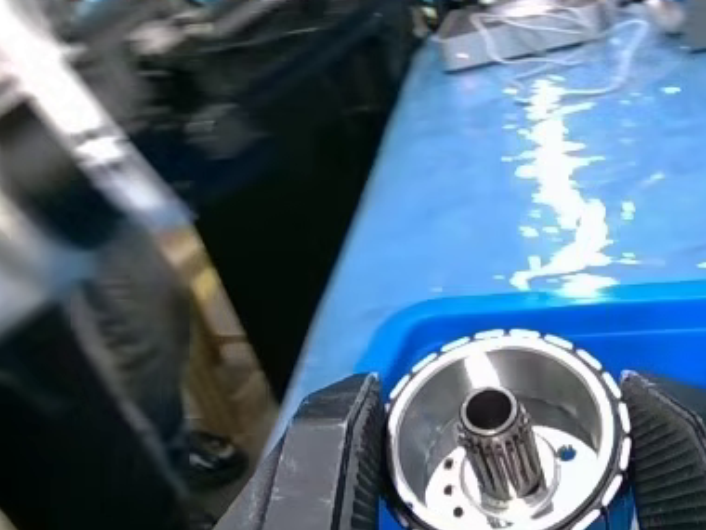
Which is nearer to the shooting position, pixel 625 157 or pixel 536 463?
pixel 536 463

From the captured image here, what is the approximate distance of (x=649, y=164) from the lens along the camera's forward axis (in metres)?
0.457

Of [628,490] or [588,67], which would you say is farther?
[588,67]

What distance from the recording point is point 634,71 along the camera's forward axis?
63.8cm

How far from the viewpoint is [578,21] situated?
78.1 centimetres

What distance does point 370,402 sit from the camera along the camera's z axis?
0.091 meters

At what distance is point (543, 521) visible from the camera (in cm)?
8.2

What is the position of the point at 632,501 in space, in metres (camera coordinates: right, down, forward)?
(0.035, 0.030, 0.088)

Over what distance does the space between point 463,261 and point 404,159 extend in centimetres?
21.6

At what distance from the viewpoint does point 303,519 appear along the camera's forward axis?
0.218 feet

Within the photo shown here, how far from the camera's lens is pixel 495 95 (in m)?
0.700

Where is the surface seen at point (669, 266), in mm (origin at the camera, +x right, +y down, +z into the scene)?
(153, 1, 343)

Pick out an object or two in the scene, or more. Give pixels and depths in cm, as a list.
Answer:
- metal rollers [511, 475]: 8.5 cm

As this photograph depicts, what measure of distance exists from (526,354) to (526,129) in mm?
514

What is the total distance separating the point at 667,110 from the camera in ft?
1.739

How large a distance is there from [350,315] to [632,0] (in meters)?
0.633

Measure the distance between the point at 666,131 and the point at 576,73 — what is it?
0.690 feet

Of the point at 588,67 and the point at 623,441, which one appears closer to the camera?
the point at 623,441
